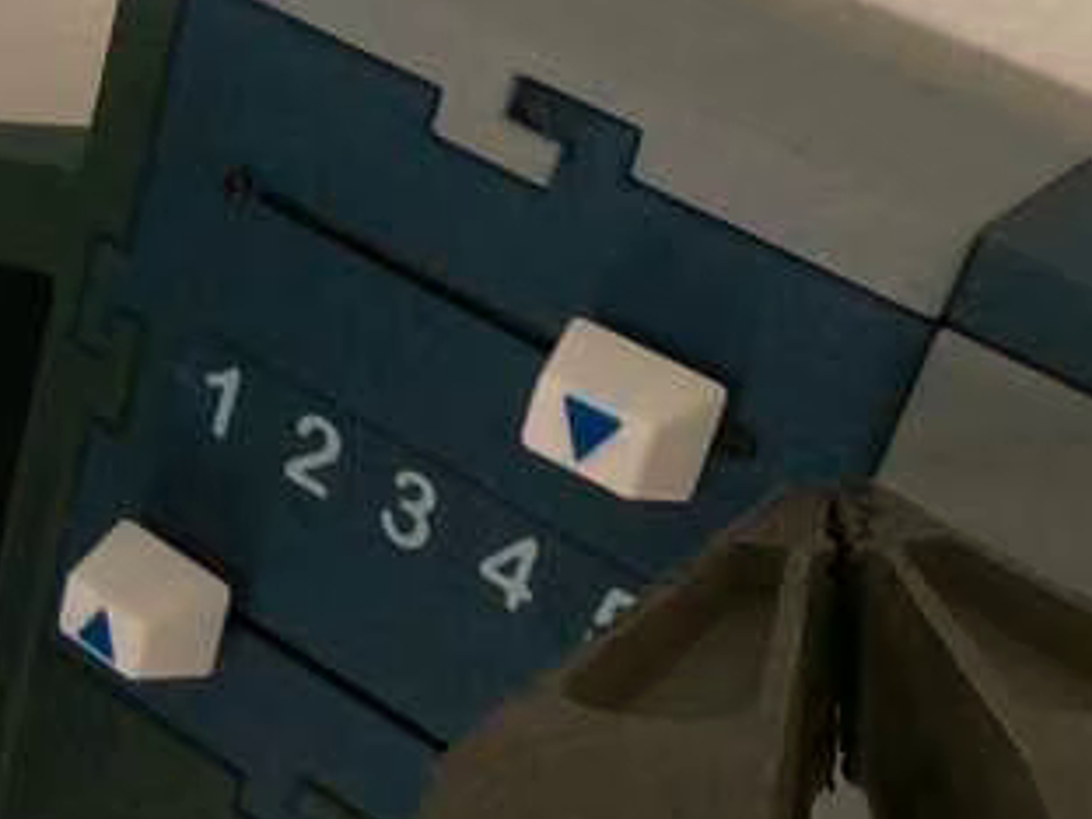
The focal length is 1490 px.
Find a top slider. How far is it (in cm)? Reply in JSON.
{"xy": [624, 407], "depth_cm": 15.1}
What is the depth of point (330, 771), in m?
0.191
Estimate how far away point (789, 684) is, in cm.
9.4
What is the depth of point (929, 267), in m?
0.149
